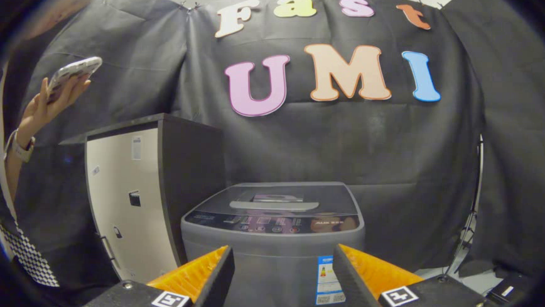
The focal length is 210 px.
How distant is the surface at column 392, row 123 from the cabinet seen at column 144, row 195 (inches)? 33.2
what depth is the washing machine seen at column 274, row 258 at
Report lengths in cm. 27.1
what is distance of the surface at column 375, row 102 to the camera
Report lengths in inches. 28.3
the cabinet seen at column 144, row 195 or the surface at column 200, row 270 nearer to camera surface at column 200, row 270
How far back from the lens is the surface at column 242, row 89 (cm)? 84.6
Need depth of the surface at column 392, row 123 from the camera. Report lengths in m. 0.706
